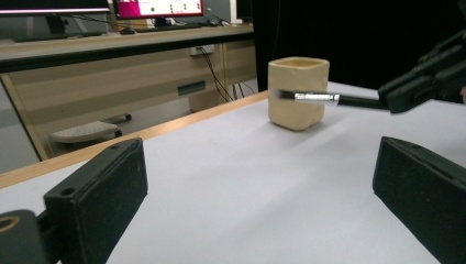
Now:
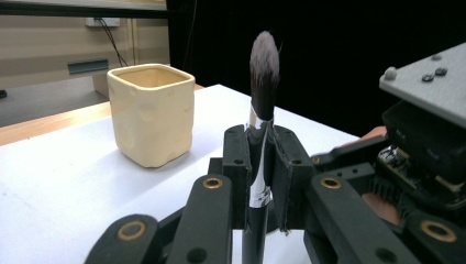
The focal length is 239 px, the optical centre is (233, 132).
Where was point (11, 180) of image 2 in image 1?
[214, 138]
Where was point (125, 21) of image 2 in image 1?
[218, 47]
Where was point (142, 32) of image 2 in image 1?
[231, 54]
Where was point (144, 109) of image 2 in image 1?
[301, 82]
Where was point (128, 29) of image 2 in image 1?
[220, 53]
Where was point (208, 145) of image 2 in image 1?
[332, 118]
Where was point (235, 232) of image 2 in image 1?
hidden
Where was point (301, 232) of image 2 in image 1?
hidden
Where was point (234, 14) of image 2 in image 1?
[316, 25]
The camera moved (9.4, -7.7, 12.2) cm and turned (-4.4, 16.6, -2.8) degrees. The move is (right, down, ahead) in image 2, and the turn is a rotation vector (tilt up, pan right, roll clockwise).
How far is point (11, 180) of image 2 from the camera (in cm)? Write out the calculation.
Same point in image 1: (214, 138)
Lens distortion: small
With the camera's turn undone = (214, 138) rotated by (4.4, -16.6, 2.8) degrees = (141, 117)
Shift in x = 141 - 11 = 130 px
Pixels from centre = 141 - 233 = -92 px
Depth = (focal length · move right - pixels from centre · move ahead) / shift = (239 · 9.4 - (-92) · 12.2) / 130 = (2246.6 - (-1122.4)) / 130 = 3369 / 130 = 25.9 cm
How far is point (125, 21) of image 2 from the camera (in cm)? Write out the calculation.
Same point in image 1: (218, 47)
Lens distortion: small
With the camera's turn undone = (218, 47) rotated by (4.4, -16.6, 2.8) degrees = (149, 17)
Shift in x = 149 - 125 = 24 px
Pixels from centre = 149 - 233 = -84 px
Depth = (focal length · move right - pixels from centre · move ahead) / shift = (239 · 9.4 - (-84) · 12.2) / 24 = (2246.6 - (-1024.8)) / 24 = 3271.4 / 24 = 136.3 cm
